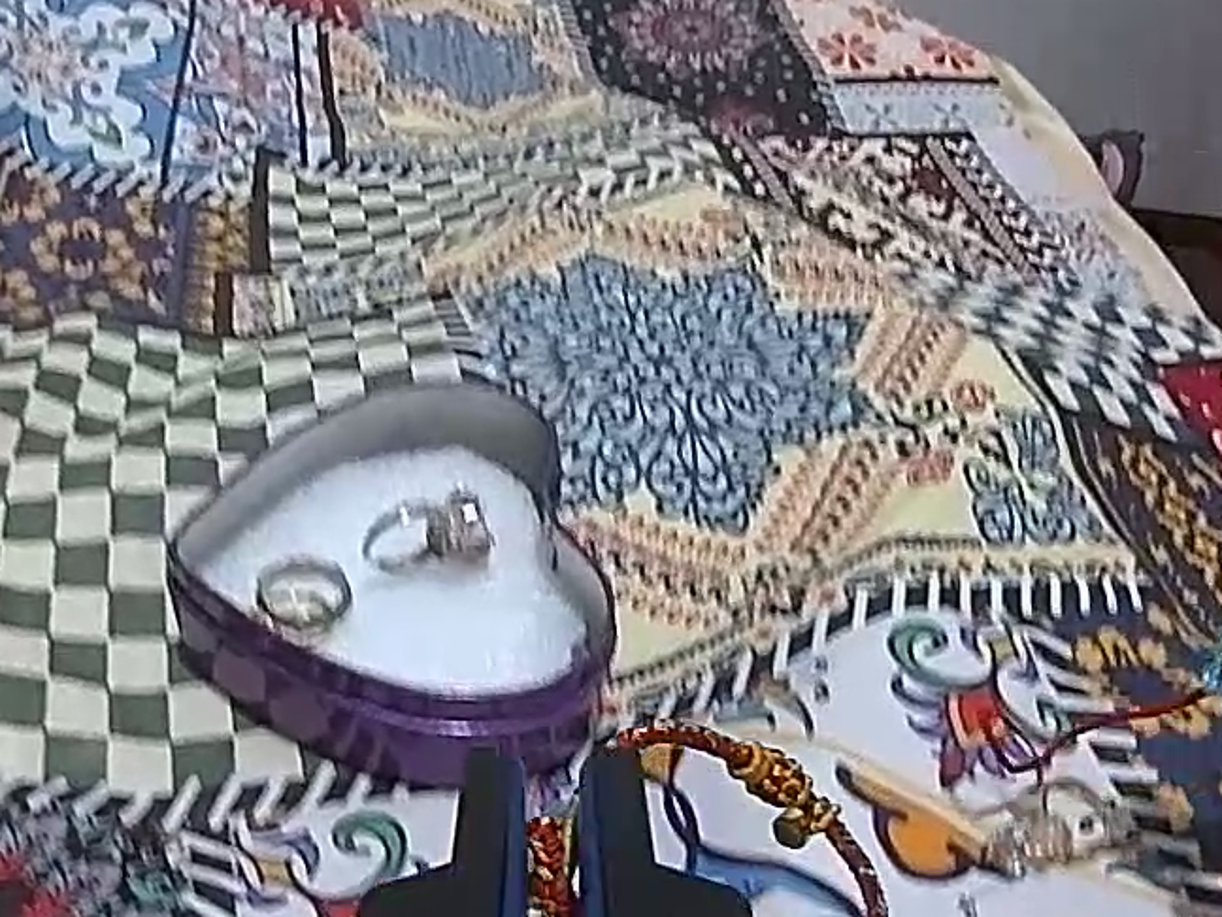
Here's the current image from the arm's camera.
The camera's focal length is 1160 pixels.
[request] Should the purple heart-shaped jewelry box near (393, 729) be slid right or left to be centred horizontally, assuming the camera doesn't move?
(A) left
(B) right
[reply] (B) right
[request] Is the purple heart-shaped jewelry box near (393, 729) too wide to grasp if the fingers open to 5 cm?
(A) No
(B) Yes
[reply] (B) Yes
